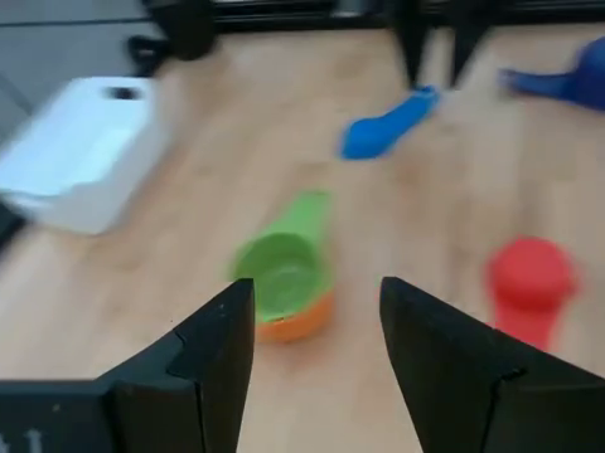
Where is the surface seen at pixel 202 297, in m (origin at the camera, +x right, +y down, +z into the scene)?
(-0.095, 0.067, 0.380)

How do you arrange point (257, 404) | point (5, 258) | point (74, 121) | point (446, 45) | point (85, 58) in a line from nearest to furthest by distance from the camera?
point (257, 404) → point (5, 258) → point (74, 121) → point (446, 45) → point (85, 58)

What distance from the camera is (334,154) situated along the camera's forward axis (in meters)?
0.471

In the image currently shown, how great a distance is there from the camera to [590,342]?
0.996 feet

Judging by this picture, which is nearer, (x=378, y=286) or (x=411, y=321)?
(x=411, y=321)

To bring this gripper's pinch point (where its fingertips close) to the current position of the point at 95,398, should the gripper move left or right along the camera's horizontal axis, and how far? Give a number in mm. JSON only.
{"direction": "left", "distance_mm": 21}

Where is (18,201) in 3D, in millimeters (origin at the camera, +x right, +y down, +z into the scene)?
(-315, -27, 430)

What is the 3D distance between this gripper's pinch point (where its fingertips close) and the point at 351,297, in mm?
253

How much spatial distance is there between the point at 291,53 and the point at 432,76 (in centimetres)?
21.7

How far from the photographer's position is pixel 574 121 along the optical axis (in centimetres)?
43.9

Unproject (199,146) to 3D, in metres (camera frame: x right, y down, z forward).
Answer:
(-0.134, -0.104, 0.523)

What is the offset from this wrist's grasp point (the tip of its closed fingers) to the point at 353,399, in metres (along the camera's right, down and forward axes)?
(0.034, 0.108, 0.193)

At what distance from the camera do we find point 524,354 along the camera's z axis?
2.62 inches

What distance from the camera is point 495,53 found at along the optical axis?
53.3cm

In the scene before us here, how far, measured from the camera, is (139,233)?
0.444m

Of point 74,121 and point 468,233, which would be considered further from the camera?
point 74,121

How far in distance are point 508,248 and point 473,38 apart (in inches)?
7.22

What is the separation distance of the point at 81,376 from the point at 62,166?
29.0 cm

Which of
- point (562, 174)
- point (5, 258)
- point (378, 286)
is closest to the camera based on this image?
point (378, 286)

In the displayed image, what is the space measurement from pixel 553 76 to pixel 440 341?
0.504 m

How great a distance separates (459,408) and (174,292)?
13.96 inches

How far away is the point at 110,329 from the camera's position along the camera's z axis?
0.374m

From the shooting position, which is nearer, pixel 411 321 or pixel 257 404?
pixel 411 321

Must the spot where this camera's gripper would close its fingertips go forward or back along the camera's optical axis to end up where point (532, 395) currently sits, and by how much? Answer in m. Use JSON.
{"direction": "back", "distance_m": 0.058}

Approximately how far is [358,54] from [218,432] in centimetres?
59.2

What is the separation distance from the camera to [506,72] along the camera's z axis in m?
0.480

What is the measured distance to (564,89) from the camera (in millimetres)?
460
